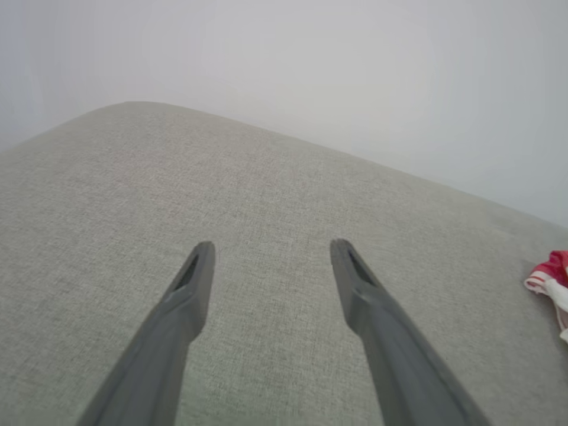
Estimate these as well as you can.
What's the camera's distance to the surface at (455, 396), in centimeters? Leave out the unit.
5
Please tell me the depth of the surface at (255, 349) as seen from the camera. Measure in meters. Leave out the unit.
0.17
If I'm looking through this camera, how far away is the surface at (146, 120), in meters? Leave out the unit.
0.37
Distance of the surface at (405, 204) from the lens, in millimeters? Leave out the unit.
324
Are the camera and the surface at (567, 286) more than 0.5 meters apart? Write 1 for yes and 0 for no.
0
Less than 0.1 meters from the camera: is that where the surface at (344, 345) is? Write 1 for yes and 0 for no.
0
